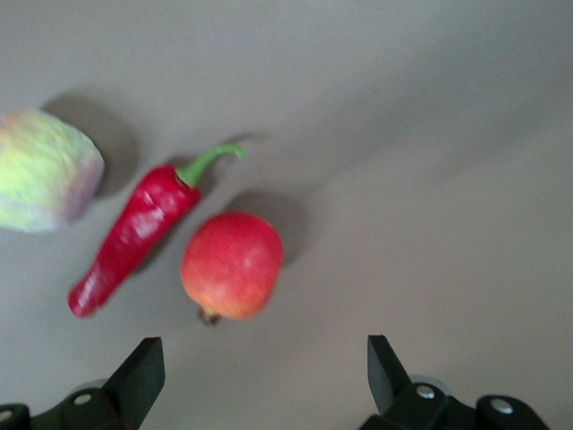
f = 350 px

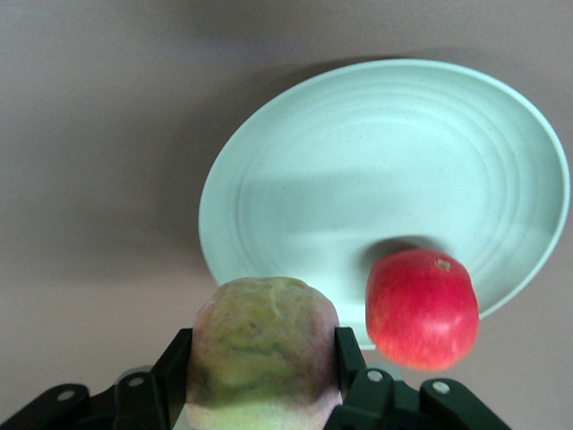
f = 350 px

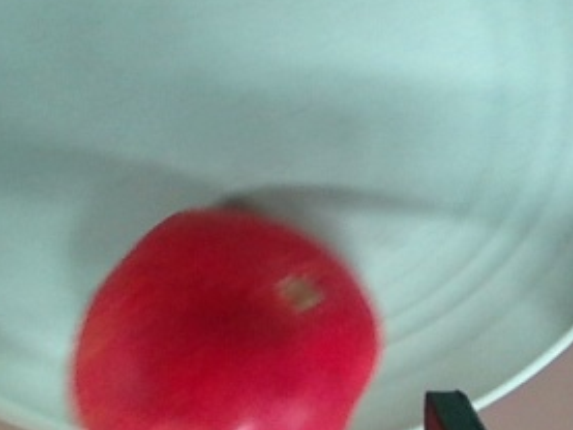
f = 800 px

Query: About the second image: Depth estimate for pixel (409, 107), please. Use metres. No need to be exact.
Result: About 0.19 m.
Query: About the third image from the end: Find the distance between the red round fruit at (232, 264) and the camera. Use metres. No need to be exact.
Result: Looks like 0.23 m.
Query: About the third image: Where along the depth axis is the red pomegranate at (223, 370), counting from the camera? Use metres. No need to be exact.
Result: 0.17 m.
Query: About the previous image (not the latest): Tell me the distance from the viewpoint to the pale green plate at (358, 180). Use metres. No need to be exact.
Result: Around 0.22 m.
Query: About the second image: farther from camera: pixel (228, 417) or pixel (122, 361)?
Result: I'd go with pixel (122, 361).
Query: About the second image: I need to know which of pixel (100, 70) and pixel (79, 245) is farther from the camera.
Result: Pixel (79, 245), by depth.
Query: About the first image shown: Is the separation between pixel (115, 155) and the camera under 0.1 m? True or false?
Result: False
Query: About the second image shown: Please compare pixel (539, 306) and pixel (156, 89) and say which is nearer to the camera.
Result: Pixel (156, 89) is the nearer one.
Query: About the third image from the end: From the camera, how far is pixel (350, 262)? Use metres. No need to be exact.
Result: Maybe 0.31 m.
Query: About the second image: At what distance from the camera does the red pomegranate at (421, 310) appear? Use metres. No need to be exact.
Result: Maybe 0.20 m.
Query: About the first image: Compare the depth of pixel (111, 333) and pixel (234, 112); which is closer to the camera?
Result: That would be pixel (234, 112).
